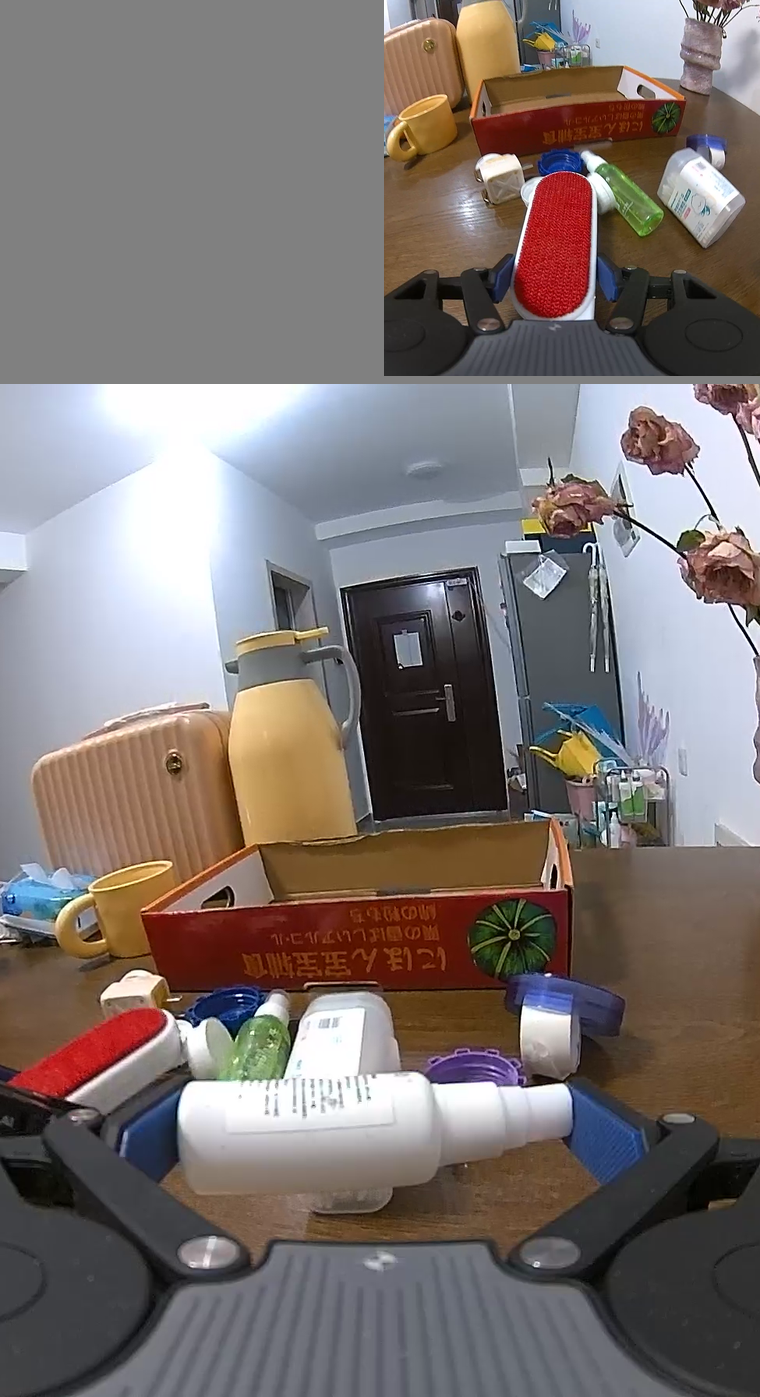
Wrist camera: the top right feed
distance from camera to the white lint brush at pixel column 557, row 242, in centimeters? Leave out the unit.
14.6
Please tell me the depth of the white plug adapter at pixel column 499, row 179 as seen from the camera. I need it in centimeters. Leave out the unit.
23.1
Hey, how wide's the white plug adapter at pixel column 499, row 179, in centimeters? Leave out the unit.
4.4
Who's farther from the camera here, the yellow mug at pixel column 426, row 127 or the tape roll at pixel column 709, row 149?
yellow mug
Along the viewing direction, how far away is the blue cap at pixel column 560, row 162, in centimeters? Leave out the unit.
27.8
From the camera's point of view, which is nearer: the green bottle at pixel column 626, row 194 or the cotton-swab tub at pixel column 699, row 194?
cotton-swab tub
